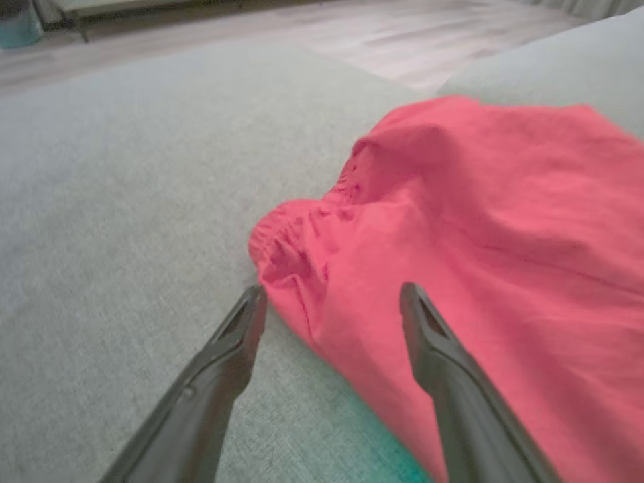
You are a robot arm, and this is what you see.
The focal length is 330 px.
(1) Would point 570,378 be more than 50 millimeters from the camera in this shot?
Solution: Yes
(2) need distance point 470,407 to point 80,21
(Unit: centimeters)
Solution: Around 224.0 centimeters
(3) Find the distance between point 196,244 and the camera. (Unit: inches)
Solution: Around 7.5 inches
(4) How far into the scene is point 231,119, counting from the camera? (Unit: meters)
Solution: Around 0.299 meters
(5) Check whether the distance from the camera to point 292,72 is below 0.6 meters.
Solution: Yes
